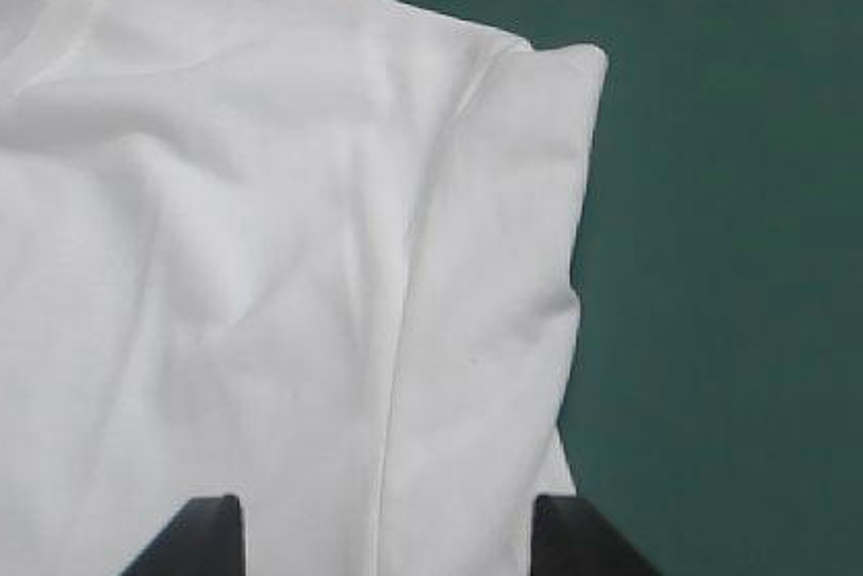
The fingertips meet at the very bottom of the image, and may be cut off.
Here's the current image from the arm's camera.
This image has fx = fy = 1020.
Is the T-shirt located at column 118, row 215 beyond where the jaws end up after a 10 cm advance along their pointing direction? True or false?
True.

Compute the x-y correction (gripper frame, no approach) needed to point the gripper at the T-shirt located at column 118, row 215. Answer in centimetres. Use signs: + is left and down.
8.9, 2.5

